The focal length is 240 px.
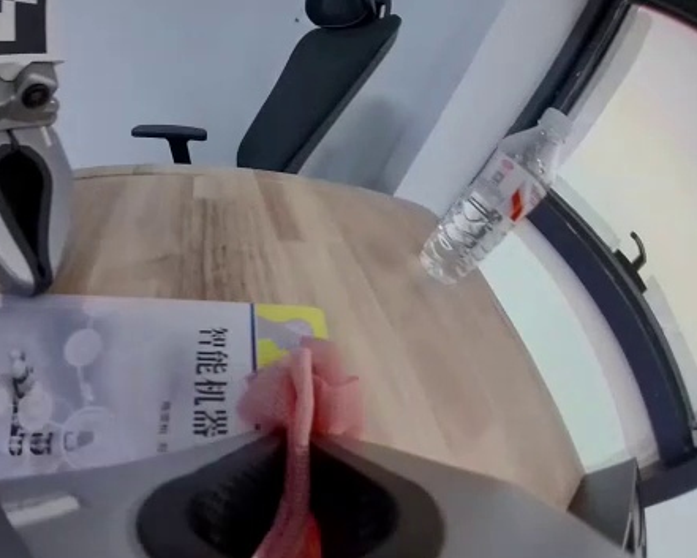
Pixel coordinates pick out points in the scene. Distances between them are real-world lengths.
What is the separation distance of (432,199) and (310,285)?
644 mm

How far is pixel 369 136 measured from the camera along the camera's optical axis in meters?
0.754

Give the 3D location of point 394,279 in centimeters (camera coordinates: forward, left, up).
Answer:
(25.9, -4.9, 0.0)

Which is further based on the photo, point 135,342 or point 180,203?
point 180,203

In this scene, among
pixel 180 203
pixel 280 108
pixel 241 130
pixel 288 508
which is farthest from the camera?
pixel 241 130

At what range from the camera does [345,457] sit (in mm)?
73

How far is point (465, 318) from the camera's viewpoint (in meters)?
0.275

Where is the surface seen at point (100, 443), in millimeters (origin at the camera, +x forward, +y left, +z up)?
(51, 103, -68)

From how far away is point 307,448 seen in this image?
3.39 inches

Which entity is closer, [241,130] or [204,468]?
[204,468]

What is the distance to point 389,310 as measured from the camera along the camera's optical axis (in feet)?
0.719

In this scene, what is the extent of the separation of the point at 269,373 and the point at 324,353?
0.107 feet

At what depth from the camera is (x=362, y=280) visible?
0.232 meters

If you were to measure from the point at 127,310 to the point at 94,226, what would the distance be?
121 mm

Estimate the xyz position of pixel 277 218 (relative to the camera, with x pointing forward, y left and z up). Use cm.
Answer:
(24.5, 7.3, 6.5)

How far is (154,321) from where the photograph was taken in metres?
0.102

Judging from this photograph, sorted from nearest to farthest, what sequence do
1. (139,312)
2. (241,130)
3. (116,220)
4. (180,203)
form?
(139,312), (116,220), (180,203), (241,130)

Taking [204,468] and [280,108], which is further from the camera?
[280,108]

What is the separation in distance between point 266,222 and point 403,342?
174mm

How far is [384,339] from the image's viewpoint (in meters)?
0.192

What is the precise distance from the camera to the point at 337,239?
26.4cm

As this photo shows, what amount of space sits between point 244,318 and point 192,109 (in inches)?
48.75

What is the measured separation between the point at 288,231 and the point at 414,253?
17.3 cm
